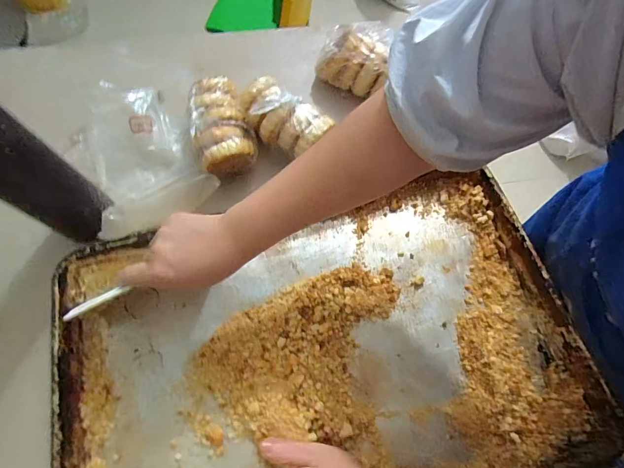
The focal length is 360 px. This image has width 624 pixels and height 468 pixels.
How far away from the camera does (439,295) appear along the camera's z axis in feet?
1.59

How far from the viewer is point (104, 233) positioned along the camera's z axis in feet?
1.50

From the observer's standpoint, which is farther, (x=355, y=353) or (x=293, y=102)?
(x=293, y=102)

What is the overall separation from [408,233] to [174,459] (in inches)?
16.04

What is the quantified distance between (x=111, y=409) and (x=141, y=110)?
0.42 metres

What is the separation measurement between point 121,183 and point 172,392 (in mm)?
320

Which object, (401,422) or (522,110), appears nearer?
(522,110)

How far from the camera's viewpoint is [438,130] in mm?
283

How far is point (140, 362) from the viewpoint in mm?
452

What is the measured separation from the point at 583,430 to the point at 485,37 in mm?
452

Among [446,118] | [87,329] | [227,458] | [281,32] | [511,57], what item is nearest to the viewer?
[511,57]

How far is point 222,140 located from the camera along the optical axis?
49.6 cm

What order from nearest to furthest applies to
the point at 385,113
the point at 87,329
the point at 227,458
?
the point at 385,113 < the point at 227,458 < the point at 87,329

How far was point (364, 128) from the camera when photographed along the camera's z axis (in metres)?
0.33

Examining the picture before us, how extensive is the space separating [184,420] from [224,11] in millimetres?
1365

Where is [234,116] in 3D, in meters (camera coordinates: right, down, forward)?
(-0.111, -0.170, 0.518)

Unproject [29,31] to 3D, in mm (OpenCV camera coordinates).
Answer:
(-1502, -1078, 1907)

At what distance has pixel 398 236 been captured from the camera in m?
0.52

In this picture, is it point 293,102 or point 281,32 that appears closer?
point 293,102

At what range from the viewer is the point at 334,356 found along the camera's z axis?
43.9 centimetres

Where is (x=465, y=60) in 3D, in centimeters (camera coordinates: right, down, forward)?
(10.7, -12.2, 25.1)

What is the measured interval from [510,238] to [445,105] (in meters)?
0.30

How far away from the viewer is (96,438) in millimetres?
416
